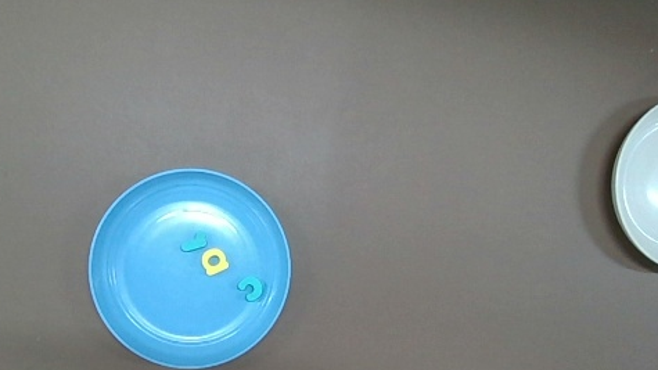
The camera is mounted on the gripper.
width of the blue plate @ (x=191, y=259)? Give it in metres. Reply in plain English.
The blue plate @ (x=191, y=259) measures 0.198 metres across.
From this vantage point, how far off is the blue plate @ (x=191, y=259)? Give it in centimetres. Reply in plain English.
Looking through the camera, the blue plate @ (x=191, y=259) is about 54.9 centimetres away.
